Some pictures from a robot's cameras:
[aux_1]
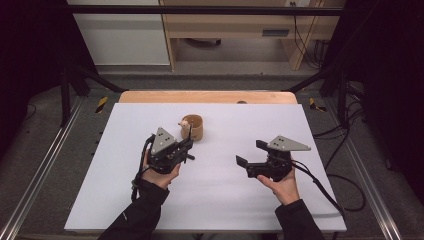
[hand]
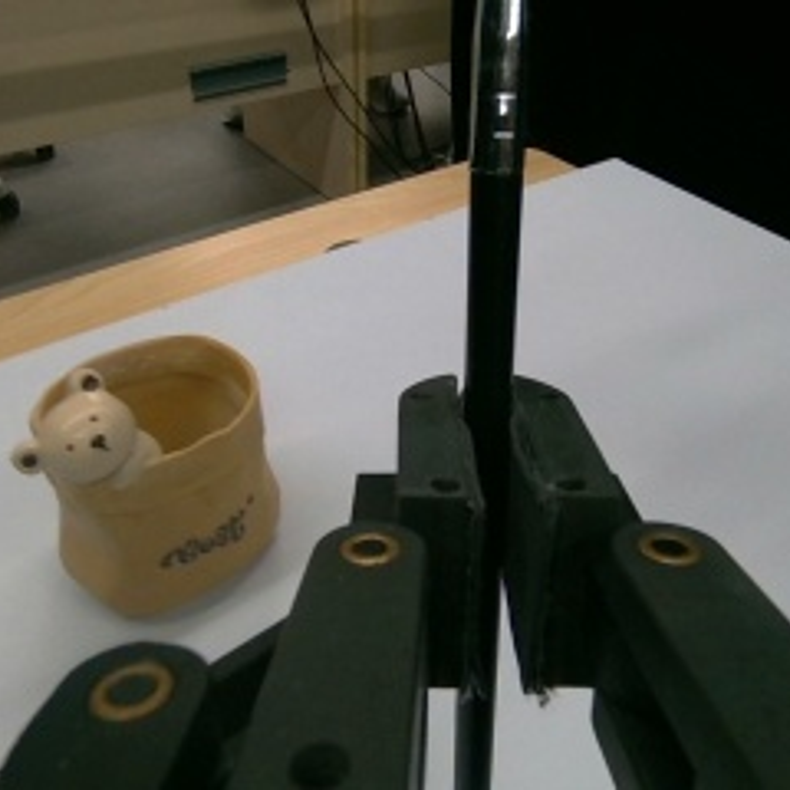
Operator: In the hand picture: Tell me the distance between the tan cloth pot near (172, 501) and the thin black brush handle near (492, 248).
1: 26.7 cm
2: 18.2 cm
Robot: 2
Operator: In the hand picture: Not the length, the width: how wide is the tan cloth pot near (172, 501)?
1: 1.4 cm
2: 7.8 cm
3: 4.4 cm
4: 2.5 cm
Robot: 2
